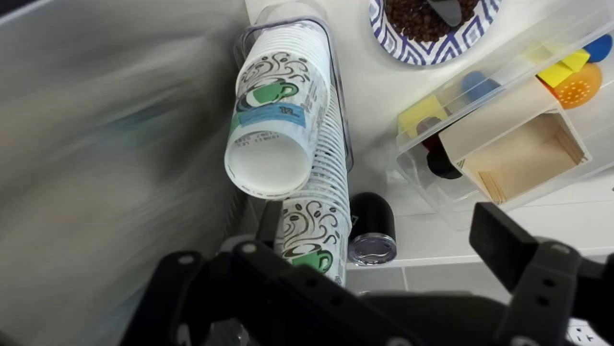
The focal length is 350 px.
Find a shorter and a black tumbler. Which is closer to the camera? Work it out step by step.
Shorter: pixel (281, 112), depth ≈ 24.0 cm
Black tumbler: pixel (372, 221), depth ≈ 58.4 cm
Depths: 24.0 < 58.4
Answer: shorter
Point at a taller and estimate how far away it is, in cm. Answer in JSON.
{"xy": [313, 228], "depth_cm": 30.3}
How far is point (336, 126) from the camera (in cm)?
43.5
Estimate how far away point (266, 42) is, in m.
0.332
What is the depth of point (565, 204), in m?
0.656
